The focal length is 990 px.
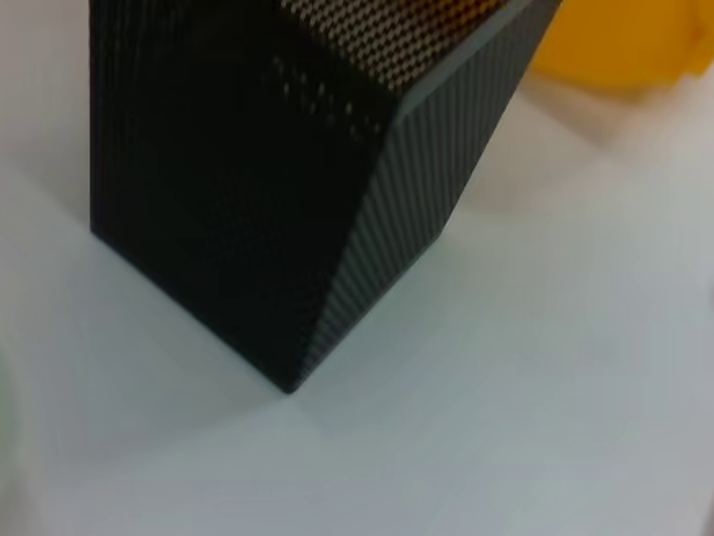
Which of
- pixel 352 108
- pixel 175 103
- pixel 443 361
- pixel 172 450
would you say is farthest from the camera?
pixel 443 361

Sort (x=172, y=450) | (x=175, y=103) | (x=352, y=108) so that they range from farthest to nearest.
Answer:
(x=172, y=450) → (x=175, y=103) → (x=352, y=108)

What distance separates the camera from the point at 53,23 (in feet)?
0.964

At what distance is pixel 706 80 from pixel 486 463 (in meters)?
0.168

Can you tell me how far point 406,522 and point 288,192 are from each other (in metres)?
0.090

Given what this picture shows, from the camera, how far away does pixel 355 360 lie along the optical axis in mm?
257

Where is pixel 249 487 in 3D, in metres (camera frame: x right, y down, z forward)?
(-0.025, 0.051, 0.233)

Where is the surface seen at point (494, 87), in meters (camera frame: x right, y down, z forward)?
(0.029, -0.038, 0.211)

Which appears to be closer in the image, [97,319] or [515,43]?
[515,43]

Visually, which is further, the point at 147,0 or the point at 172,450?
the point at 172,450

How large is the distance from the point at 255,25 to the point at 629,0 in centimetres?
14.7

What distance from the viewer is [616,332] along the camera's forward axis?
280mm

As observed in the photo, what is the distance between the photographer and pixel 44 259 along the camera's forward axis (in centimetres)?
25.2

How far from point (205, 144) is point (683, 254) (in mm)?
162

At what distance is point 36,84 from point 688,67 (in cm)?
18.4

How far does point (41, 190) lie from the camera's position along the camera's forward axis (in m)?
0.263

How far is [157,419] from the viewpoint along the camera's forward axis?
0.776 ft

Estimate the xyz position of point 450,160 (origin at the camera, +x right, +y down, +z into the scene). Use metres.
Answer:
(0.021, -0.024, 0.223)

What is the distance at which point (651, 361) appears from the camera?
277 mm

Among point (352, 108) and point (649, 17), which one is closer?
point (352, 108)

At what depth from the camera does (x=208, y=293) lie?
23.9 centimetres

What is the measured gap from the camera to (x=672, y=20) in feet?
0.906

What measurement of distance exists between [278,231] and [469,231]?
97mm
